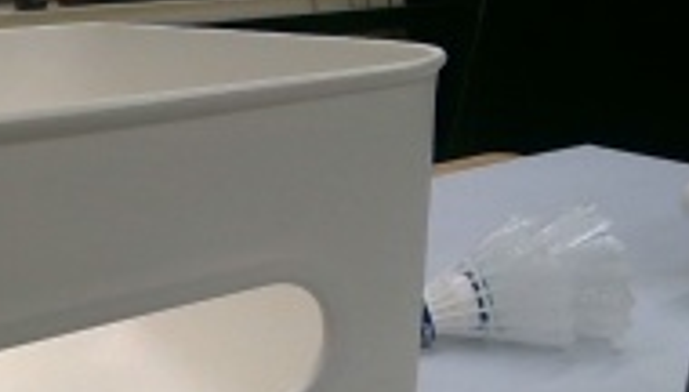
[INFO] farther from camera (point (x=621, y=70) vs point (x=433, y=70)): point (x=621, y=70)
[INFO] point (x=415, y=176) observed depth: 16.7 cm
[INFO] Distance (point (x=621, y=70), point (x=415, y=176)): 141.0 cm
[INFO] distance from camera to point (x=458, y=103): 165.7 cm
